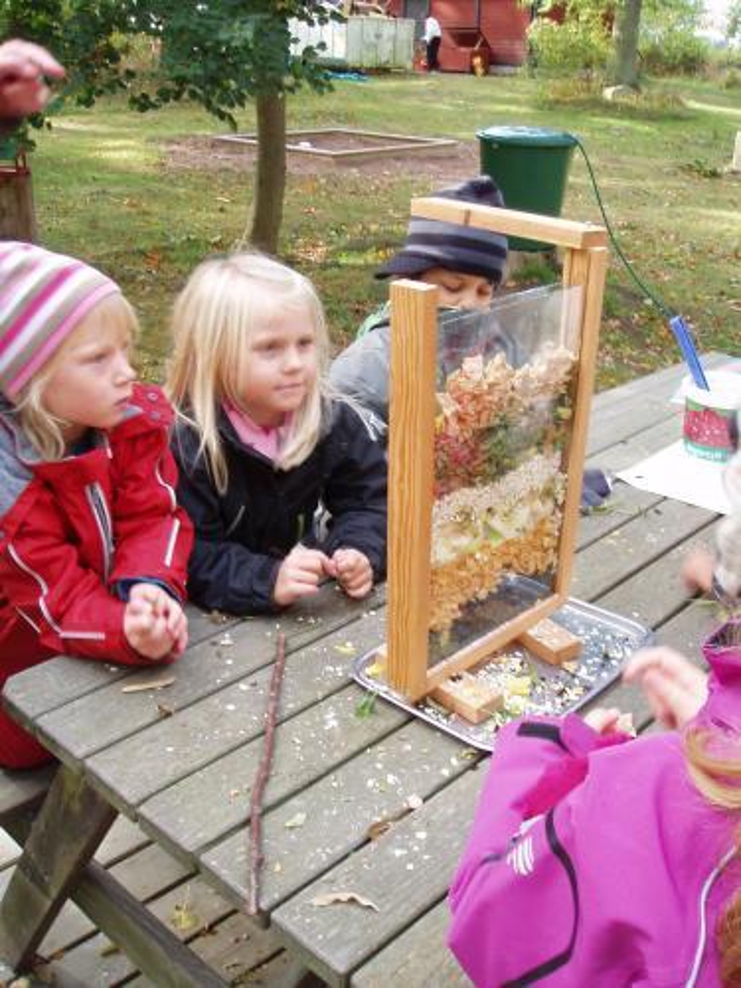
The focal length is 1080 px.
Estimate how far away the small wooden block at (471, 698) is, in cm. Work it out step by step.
Opposite edges: (443, 681), (496, 712)
True size ≈ 9.4 cm
Size in the image = sqrt((496 - 443)^2 + (712 - 681)^2) = 61 px
Depth = focal length * true size / size in the image = 1080 * 9.4 / 61 = 166.4 cm
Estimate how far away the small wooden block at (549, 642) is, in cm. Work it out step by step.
Opposite edges: (529, 629), (575, 659)
True size ≈ 9.2 cm
Size in the image = sqrt((575 - 529)^2 + (659 - 629)^2) = 55 px
Depth = focal length * true size / size in the image = 1080 * 9.2 / 55 = 180.7 cm
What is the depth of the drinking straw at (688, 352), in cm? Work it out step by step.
Opposite edges: (673, 315), (706, 390)
True size ≈ 19.1 cm
Size in the image = sqrt((706 - 673)^2 + (390 - 315)^2) = 82 px
Depth = focal length * true size / size in the image = 1080 * 19.1 / 82 = 251.6 cm
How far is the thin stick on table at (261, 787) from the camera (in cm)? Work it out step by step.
Opposite edges: (279, 631), (250, 914)
True size ≈ 38.2 cm
Size in the image = sqrt((279 - 250)^2 + (914 - 631)^2) = 284 px
Depth = focal length * true size / size in the image = 1080 * 38.2 / 284 = 145.3 cm
